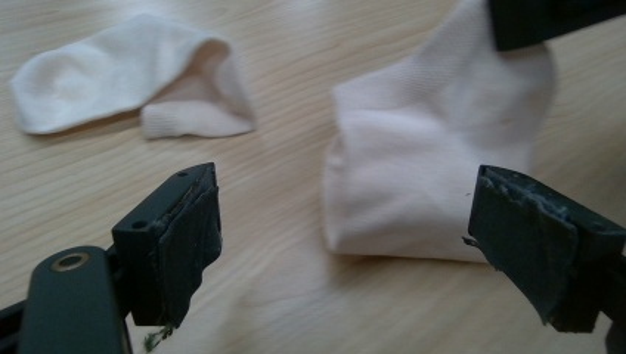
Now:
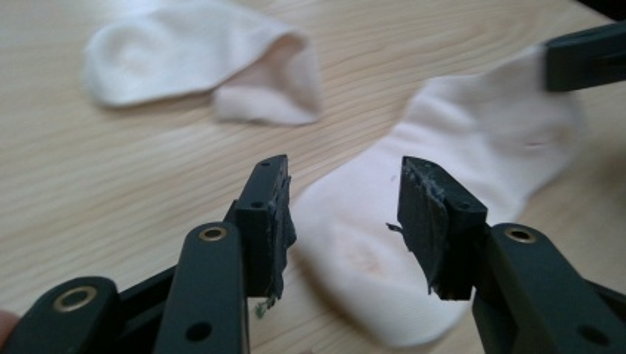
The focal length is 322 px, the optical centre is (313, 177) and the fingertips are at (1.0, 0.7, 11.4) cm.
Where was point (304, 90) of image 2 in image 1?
[235, 99]
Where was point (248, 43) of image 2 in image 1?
[175, 56]
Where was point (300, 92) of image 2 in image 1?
[232, 101]
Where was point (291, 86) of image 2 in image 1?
[223, 95]
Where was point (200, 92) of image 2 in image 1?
[128, 111]
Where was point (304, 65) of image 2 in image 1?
[232, 72]
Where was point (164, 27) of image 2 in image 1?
[101, 50]
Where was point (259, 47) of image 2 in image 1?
[182, 59]
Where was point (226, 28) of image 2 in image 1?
[156, 44]
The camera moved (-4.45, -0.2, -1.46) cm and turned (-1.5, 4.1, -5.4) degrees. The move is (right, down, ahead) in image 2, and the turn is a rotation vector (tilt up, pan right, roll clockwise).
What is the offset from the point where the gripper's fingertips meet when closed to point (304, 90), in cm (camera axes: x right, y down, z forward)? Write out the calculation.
Same point in image 1: (235, 99)
Lens distortion: small
Corrected for the turn = (235, 99) rotated by (1.5, -4.1, 5.4) degrees = (218, 80)
Parallax in x = 218 − 304 = -86 px
Pixels from centre = 218 − 313 = -95 px
Depth = (focal length × move right − pixels from centre × move ahead) ÷ parallax = (322 × (-4.45) − (-95) × (-1.46)) ÷ (-86) = (-1432.9 − 138.7) ÷ (-86) = -1571.6 ÷ (-86) = 18.3 cm
Right of the camera = (x − centre x) × depth ÷ focal length = (304 − 313) × 18.3 ÷ 322 = -0.5 cm
Down from the camera = (y − centre y) × depth ÷ focal length = (90 − 177) × 18.3 ÷ 322 = -4.9 cm
From the fingertips = (right, down, depth) − fingertips = (-0.5, -4.9, 18.3) − (1.0, 0.7, 11.4) = (-1.5, -5.6, 6.9) cm
If I closed now, would that point be between the fingertips? no
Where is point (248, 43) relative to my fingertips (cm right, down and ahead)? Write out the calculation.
Same point in image 1: (175, 56)
Lens distortion: small
Corrected for the turn = (175, 56) rotated by (1.5, -4.1, 5.4) degrees = (158, 28)
Parallax in x = 158 − 248 = -90 px
Pixels from centre = 158 − 313 = -155 px
Depth = (focal length × move right − pixels from centre × move ahead) ÷ parallax = (322 × (-4.45) − (-155) × (-1.46)) ÷ (-90) = (-1432.9 − 226.3) ÷ (-90) = -1659.2 ÷ (-90) = 18.4 cm
Right of the camera = (x − centre x) × depth ÷ focal length = (248 − 313) × 18.4 ÷ 322 = -3.7 cm
Down from the camera = (y − centre y) × depth ÷ focal length = (43 − 177) × 18.4 ÷ 322 = -7.7 cm
From the fingertips = (right, down, depth) − fingertips = (-3.7, -7.7, 18.4) − (1.0, 0.7, 11.4) = (-4.7, -8.4, 7.0) cm
If I closed now, would that point be between the fingertips? no
